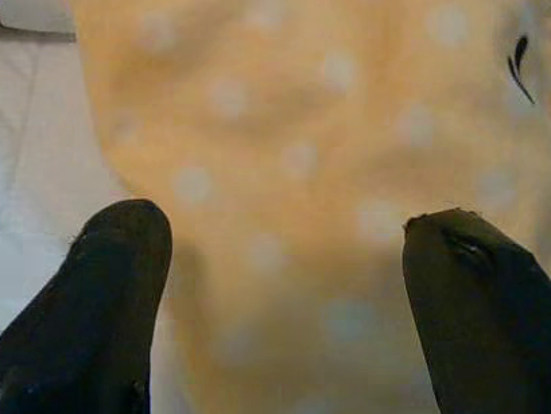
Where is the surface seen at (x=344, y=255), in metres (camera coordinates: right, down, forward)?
(0.016, 0.011, 0.131)

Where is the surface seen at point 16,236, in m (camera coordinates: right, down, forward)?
(-0.082, 0.009, 0.170)

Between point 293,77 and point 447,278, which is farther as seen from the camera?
point 293,77

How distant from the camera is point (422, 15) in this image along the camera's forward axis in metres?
0.137

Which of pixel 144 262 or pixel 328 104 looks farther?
pixel 328 104

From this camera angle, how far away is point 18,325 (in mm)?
67

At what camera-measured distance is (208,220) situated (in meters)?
0.140

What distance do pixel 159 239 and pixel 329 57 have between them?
70mm

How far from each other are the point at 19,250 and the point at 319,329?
0.328 feet

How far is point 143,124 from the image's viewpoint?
0.151 metres

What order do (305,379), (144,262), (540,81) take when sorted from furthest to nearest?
(540,81) > (305,379) > (144,262)

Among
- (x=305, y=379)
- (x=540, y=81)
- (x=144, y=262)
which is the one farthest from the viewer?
(x=540, y=81)

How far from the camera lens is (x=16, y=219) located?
172mm

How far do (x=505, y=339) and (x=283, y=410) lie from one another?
0.233ft

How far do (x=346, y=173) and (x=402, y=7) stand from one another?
46mm

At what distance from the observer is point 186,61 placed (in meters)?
0.140

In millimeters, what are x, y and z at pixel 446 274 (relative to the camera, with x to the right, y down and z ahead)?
(27, 11, 89)

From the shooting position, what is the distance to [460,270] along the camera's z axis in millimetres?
84

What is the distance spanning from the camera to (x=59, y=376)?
0.060 m

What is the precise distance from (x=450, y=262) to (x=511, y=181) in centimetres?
5.8

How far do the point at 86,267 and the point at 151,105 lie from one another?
0.259ft

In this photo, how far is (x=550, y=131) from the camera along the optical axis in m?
0.150

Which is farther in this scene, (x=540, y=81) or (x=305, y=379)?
(x=540, y=81)
